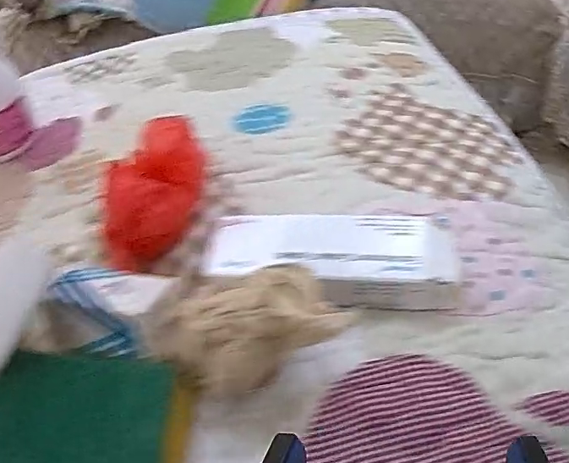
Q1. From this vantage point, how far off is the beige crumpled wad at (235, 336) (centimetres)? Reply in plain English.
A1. The beige crumpled wad at (235, 336) sits about 20.3 cm away.

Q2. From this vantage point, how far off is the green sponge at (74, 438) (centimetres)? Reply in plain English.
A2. The green sponge at (74, 438) sits about 18.8 cm away.

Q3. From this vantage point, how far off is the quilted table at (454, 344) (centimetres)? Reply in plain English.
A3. The quilted table at (454, 344) sits about 23.2 cm away.

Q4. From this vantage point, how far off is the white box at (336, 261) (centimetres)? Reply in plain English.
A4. The white box at (336, 261) sits about 24.8 cm away.

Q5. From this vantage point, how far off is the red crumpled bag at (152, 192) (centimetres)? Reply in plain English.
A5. The red crumpled bag at (152, 192) sits about 26.2 cm away.

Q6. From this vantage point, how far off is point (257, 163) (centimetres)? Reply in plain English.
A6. Point (257, 163) sits about 34.0 cm away.

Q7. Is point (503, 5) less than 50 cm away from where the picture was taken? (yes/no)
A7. no

